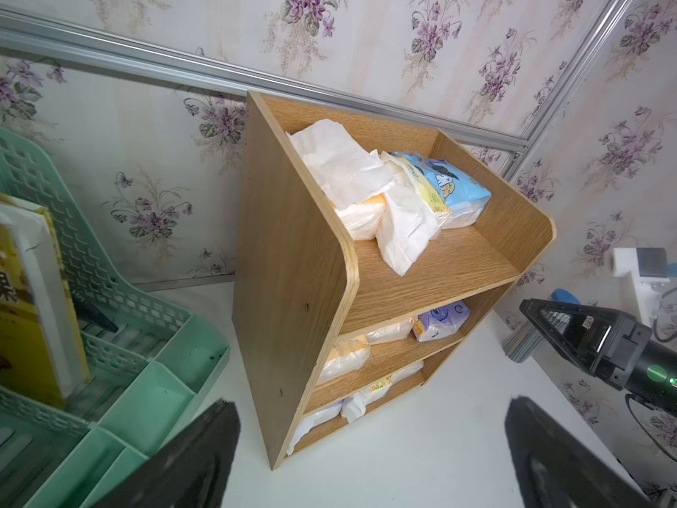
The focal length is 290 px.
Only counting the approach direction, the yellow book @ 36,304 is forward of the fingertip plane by 17.7cm.
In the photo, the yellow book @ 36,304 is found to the left of the gripper.
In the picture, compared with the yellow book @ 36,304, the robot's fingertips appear lower.
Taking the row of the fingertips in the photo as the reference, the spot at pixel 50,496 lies below it.
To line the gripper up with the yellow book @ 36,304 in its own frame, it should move 35.0cm to the left and 9.1cm down.
